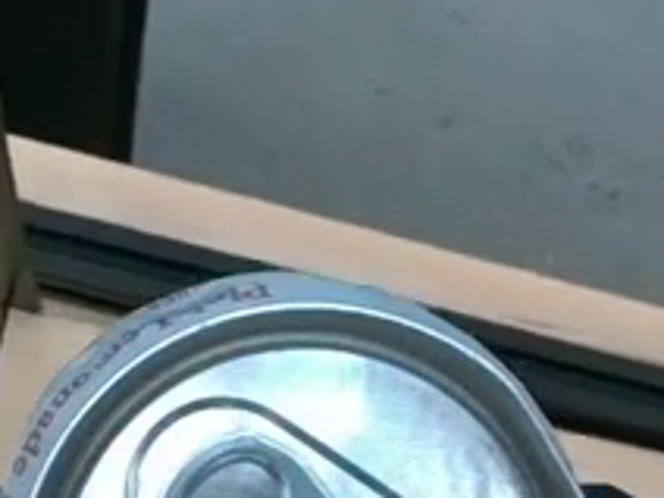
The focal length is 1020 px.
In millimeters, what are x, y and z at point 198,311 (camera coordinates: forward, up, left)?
(93, -6, 12)

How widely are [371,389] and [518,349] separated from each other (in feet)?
0.632

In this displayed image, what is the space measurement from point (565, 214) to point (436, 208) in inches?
6.36

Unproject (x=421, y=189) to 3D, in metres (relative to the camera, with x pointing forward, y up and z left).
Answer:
(1.255, 0.068, -0.101)

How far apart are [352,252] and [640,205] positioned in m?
1.085

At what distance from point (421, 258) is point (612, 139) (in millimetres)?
1095

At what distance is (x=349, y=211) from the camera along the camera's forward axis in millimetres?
1222

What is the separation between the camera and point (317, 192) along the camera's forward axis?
4.007 feet

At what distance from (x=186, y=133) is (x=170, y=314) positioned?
1.140 metres

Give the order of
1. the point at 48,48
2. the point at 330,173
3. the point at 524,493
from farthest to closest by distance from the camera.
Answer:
the point at 330,173 > the point at 48,48 > the point at 524,493

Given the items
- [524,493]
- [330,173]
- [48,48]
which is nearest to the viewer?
[524,493]

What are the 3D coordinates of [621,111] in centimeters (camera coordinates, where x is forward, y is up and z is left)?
(136.1, 16.9, -35.7)

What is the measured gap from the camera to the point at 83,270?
0.260m

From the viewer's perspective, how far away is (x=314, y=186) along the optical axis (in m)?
1.224

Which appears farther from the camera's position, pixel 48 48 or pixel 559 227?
pixel 559 227

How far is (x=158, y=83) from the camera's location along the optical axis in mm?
1230

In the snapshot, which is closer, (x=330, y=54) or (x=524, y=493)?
(x=524, y=493)

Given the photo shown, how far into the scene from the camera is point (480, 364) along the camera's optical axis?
95mm

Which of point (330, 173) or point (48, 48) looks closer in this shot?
point (48, 48)

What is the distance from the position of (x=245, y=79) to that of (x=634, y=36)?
0.518 m

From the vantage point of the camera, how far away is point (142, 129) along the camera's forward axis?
120.2 centimetres

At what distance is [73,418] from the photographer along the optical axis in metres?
0.088

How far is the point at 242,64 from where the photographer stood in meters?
1.264
